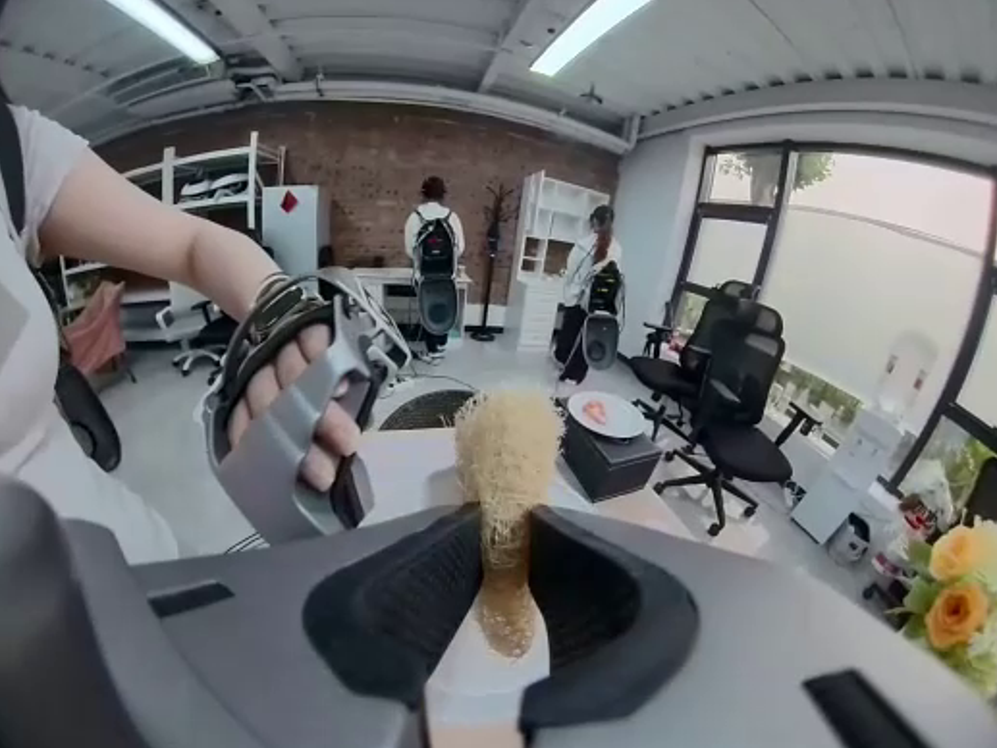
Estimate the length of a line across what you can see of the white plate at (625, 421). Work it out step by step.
Physical size ≈ 14.9 cm
Opposite edges: (568, 405), (643, 424)
Size in the image = √((643 - 568)² + (424 - 405)²) = 77 px
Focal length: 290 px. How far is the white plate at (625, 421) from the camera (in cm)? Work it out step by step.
Distance = focal length × physical size / size in the image = 290 × 14.9 / 77 = 56.1 cm
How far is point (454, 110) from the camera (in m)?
2.498
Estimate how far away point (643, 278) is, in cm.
303.6
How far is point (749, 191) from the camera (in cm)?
198.8
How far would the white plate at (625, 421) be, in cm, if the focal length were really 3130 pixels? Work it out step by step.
Distance = focal length × physical size / size in the image = 3130 × 14.9 / 77 = 605.7 cm
